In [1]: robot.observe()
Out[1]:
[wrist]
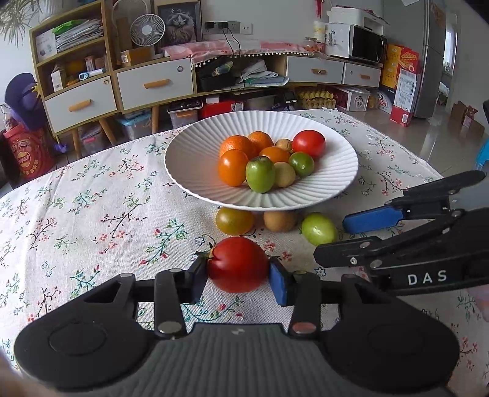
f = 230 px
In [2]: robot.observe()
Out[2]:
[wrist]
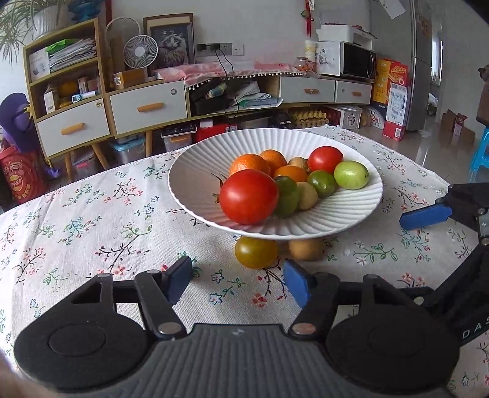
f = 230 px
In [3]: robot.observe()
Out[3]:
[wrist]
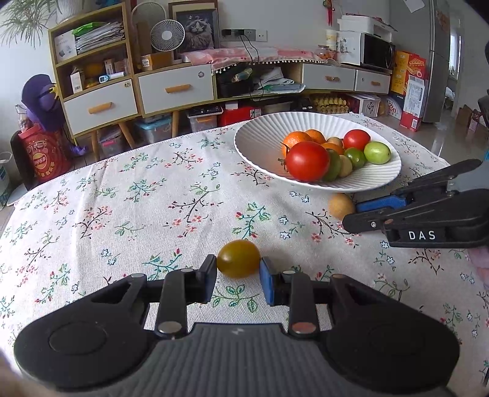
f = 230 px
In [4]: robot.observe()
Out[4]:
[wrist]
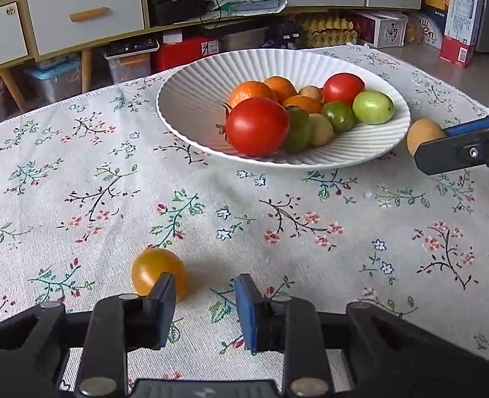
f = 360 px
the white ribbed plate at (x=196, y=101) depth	30.7 centimetres
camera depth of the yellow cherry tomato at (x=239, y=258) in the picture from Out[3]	14.8 centimetres
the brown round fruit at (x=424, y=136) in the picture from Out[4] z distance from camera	18.8 centimetres
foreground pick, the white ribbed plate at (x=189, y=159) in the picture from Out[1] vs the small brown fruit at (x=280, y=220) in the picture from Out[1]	the small brown fruit
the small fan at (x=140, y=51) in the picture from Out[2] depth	85.5 centimetres
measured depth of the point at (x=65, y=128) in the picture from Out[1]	83.9 centimetres
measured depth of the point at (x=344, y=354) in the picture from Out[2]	4.5 centimetres
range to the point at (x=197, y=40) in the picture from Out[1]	105.3 centimetres
